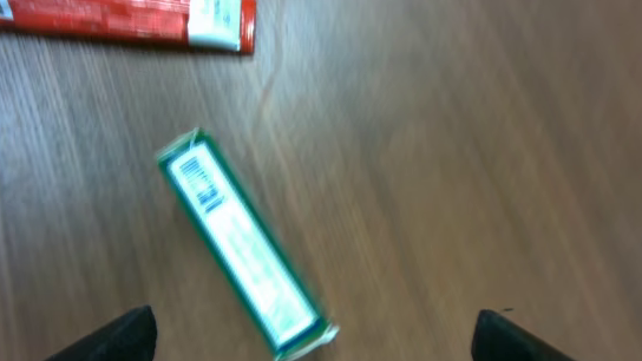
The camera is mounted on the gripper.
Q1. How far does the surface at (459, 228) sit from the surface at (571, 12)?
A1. 5.7 inches

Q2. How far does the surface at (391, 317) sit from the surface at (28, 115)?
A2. 7.9 inches

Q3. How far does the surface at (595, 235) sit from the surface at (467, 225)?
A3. 2.7 inches

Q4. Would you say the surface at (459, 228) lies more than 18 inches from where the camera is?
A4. No

